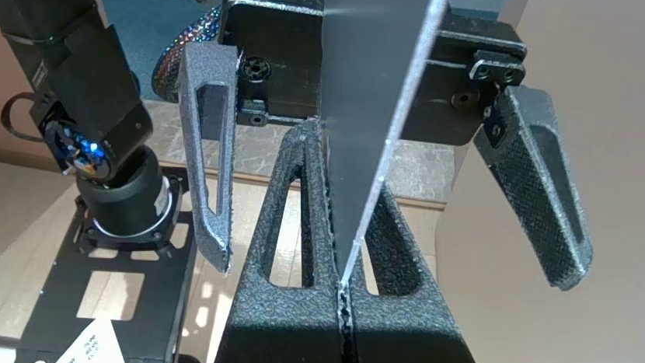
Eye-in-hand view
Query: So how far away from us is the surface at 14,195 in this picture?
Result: 1.158 m
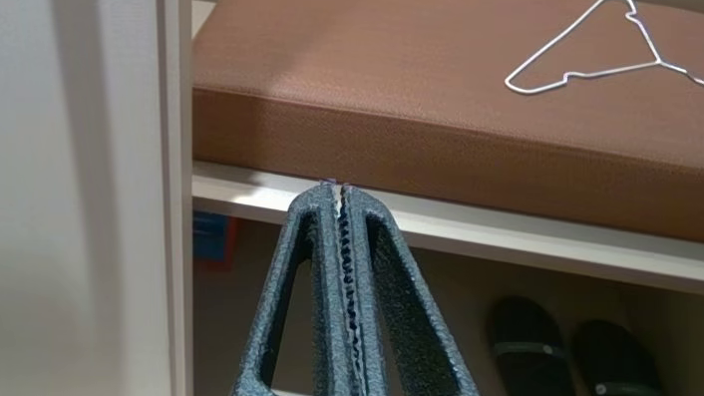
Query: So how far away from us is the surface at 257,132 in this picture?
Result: 0.640 m
